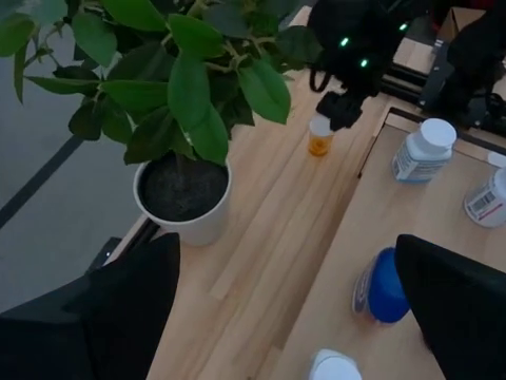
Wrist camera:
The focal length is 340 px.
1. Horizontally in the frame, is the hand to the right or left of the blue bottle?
left
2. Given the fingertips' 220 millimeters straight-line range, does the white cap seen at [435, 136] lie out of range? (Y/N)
Y
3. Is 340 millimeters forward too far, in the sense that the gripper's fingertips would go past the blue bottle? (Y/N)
Y
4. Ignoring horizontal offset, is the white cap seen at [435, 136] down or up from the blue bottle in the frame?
up
